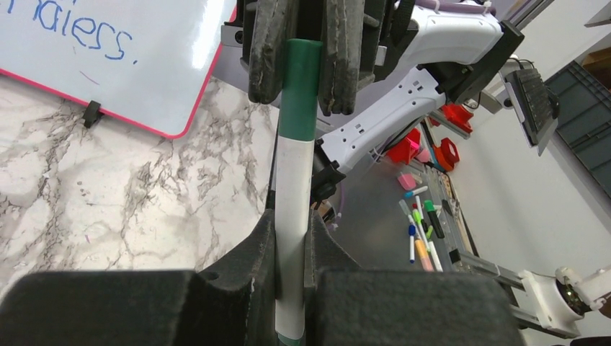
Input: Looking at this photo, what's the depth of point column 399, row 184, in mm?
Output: Approximately 864 millimeters.
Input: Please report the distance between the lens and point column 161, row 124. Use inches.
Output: Point column 161, row 124 sits about 19.8 inches away.
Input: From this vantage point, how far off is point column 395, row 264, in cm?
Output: 66.9 centimeters from the camera.
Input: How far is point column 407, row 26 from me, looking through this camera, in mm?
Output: 279 millimeters from the camera.
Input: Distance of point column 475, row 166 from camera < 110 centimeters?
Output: no
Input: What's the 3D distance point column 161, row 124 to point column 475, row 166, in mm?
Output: Close to 2831 millimeters.
